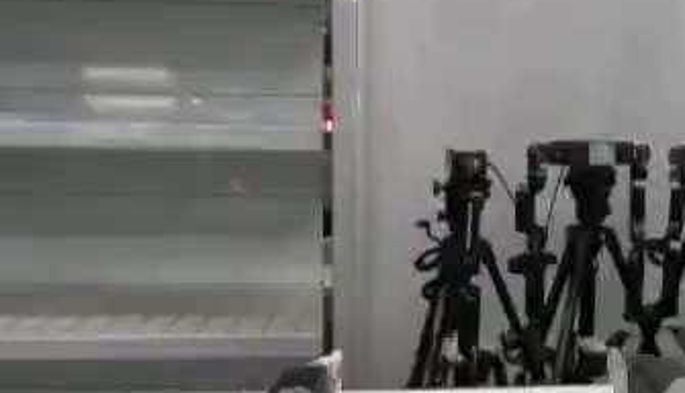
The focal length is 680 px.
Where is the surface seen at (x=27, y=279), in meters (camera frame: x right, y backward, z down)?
(-0.691, -1.652, 0.188)

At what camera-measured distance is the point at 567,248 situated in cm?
133.5

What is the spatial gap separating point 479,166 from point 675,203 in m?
0.593

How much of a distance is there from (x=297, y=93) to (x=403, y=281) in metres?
0.537

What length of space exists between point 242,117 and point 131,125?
0.421 metres

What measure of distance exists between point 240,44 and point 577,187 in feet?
2.734

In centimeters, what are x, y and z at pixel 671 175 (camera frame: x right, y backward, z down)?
(76.4, -147.5, -5.3)

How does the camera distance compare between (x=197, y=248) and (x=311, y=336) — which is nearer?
(x=311, y=336)

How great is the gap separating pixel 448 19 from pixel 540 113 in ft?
1.117

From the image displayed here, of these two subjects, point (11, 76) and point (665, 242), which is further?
point (11, 76)

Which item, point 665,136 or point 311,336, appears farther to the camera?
point 665,136

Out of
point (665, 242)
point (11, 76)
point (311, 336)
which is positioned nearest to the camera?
point (311, 336)

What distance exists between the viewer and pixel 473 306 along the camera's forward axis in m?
1.199

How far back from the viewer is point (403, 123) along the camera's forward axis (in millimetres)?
1751

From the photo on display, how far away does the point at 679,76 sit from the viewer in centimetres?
172.3

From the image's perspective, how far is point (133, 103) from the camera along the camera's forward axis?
65.13 inches

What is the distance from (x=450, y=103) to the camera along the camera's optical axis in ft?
5.739

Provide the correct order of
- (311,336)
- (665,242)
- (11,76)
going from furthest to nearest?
(11,76), (665,242), (311,336)

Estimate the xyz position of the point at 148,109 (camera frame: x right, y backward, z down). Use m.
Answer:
(-0.430, -1.654, -0.195)

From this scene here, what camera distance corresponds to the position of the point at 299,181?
1597 mm

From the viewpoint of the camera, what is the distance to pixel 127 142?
1.247 meters

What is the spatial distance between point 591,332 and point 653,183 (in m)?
0.564

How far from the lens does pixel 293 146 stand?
1.222 m
